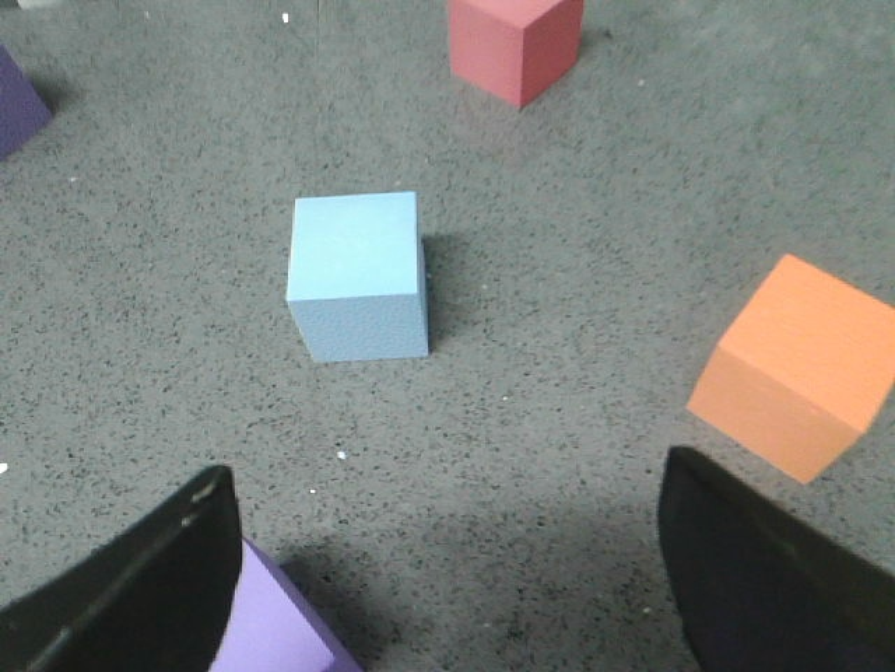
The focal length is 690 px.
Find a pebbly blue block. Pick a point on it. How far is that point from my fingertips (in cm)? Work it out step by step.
Where the fingertips would meet: pixel (460, 509), depth ≈ 11.7 cm
Pebbly blue block: pixel (355, 294), depth ≈ 30.7 cm
Forward = object depth - fingertip depth = 30.7 - 11.7 = 19.0 cm
Right of the fingertips ≈ -4.2 cm
Down from the fingertips ≈ -4.3 cm
Straight-line distance = √(forward² + right² + down²) = √(19.0² + (-4.2)² + (-4.3)²) = 19.9 cm
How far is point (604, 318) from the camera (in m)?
0.362
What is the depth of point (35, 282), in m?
0.397
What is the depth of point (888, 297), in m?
0.358
